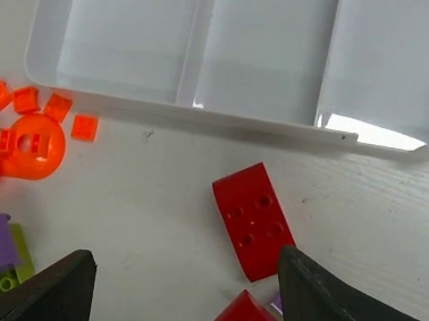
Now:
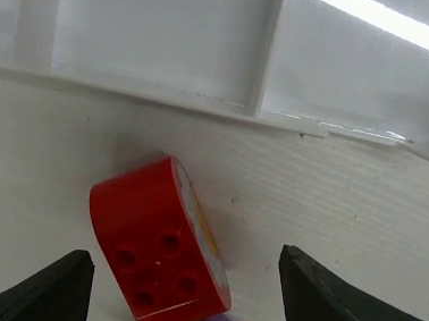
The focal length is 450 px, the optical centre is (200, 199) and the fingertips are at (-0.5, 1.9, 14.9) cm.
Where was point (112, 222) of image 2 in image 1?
[228, 191]
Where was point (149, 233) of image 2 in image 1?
[250, 195]
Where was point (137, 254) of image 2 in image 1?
[243, 208]
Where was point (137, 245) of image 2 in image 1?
[243, 203]
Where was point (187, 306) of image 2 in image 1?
[274, 250]
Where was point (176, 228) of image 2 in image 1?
[267, 192]
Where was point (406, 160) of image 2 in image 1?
[423, 168]
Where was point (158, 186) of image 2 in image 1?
[255, 173]
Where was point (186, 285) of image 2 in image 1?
[274, 229]
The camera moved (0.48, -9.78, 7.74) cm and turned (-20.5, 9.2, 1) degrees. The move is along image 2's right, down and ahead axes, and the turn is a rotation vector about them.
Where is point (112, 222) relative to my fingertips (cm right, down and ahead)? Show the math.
Same point in image 1: (228, 191)
Lens distortion: small
With the camera's turn undone = (228, 191) rotated by (20.5, -9.2, -1) degrees = (152, 21)
Disparity in y = 21 − 222 = -201 px
Pixels from centre = 21 − 199 = -178 px
Depth = (focal length × move down − pixels from centre × move ahead) ÷ disparity = (450 × (-9.78) − (-178) × 7.74) ÷ (-201) = (-4401 − (-1377.72)) ÷ (-201) = -3023.28 ÷ (-201) = 15.0 cm
Right of the camera = (x − centre x) × depth ÷ focal length = (112 − 200) × 15.0 ÷ 450 = -2.9 cm
Down from the camera = (y − centre y) × depth ÷ focal length = (222 − 199) × 15.0 ÷ 450 = 0.8 cm
Offset = (right, down, depth) − fingertips = (-2.9, 0.8, 15.0) − (-0.5, 1.9, 14.9) = (-2.4, -1.1, 0.1) cm
Between the fingers? maybe
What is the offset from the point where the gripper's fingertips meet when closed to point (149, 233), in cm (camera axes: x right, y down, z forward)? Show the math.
Same point in image 1: (250, 195)
Lens distortion: small
With the camera's turn undone = (250, 195) rotated by (20.5, -9.2, -1) degrees = (176, 26)
Disparity in y = 26 − 233 = -207 px
Pixels from centre = 26 − 199 = -173 px
Depth = (focal length × move down − pixels from centre × move ahead) ÷ disparity = (450 × (-9.78) − (-173) × 7.74) ÷ (-207) = (-4401 − (-1339.02)) ÷ (-207) = -3061.98 ÷ (-207) = 14.8 cm
Right of the camera = (x − centre x) × depth ÷ focal length = (149 − 200) × 14.8 ÷ 450 = -1.7 cm
Down from the camera = (y − centre y) × depth ÷ focal length = (233 − 199) × 14.8 ÷ 450 = 1.1 cm
Offset = (right, down, depth) − fingertips = (-1.7, 1.1, 14.8) − (-0.5, 1.9, 14.9) = (-1.2, -0.8, -0.1) cm
Between the fingers? maybe
